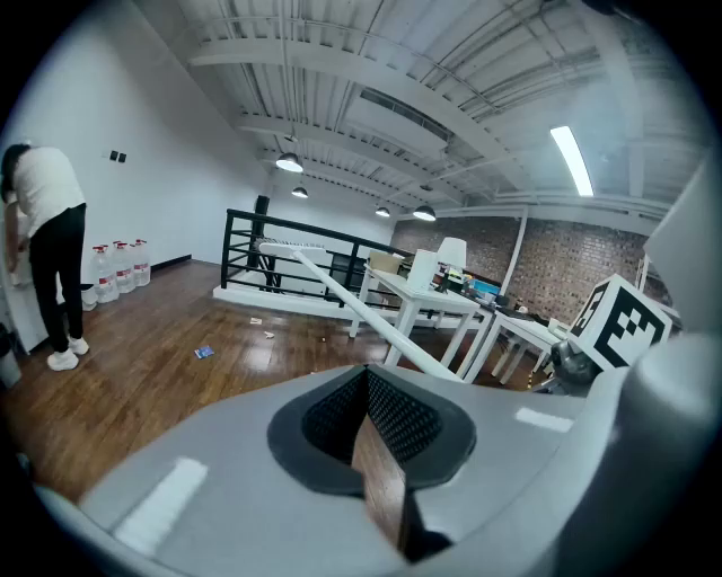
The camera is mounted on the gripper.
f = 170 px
Prompt: need distance the spot at (368, 172) to the spot at (241, 367)
Answer in m.
Response: 5.42m

Prompt: Which is the more faraway one, the spot at (305, 303) or the spot at (477, 233)?
Response: The spot at (477, 233)

Prompt: Say whether the spot at (472, 352) is located less than 0.5m from the camera that shot this.
Response: No

